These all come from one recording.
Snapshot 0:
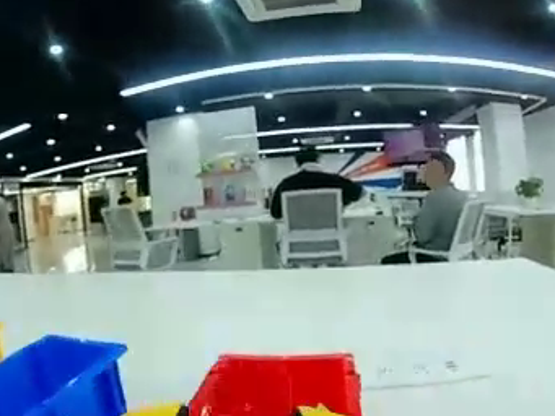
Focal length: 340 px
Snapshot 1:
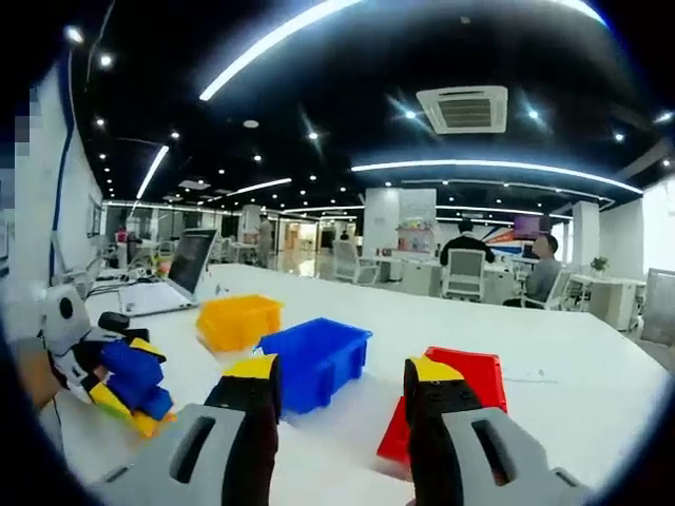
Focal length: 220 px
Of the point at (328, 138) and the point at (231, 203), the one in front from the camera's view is the point at (328, 138).
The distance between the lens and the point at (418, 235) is 3.85 m.
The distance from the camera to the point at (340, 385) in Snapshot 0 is 0.21 m.
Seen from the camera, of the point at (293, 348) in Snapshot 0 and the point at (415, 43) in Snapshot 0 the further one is the point at (415, 43) in Snapshot 0.
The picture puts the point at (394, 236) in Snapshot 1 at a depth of 4.68 m.
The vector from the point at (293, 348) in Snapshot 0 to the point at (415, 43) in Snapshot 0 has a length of 4.02 m.
